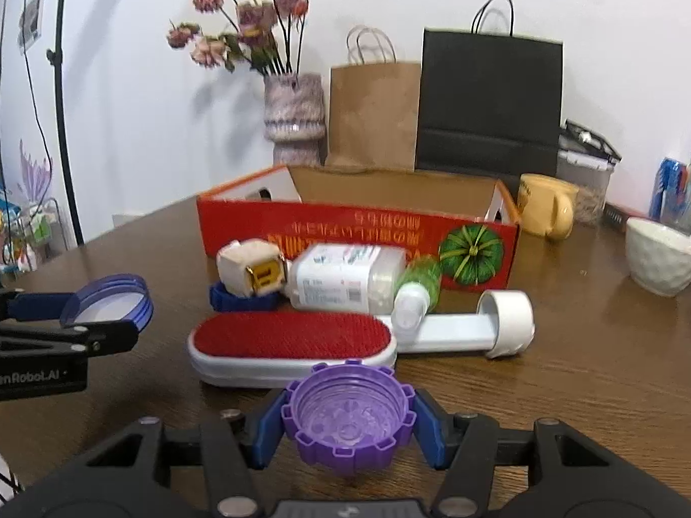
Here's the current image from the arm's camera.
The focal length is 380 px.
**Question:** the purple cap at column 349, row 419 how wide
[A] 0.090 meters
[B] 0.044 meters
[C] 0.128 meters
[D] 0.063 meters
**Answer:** [B] 0.044 meters

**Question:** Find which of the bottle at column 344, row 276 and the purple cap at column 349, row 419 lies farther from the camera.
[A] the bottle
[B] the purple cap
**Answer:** [A] the bottle

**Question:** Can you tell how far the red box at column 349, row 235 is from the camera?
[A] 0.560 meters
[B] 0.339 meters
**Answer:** [B] 0.339 meters

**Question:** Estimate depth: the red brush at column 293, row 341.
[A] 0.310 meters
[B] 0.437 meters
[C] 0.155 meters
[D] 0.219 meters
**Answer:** [D] 0.219 meters

